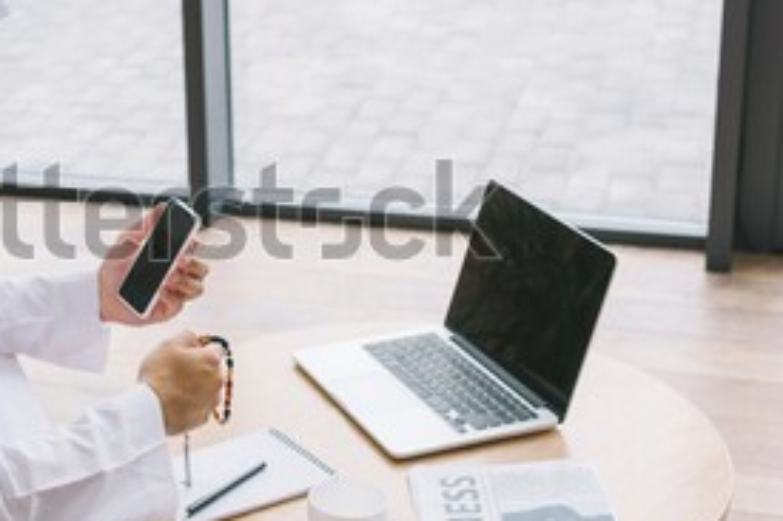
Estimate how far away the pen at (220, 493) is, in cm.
191.5
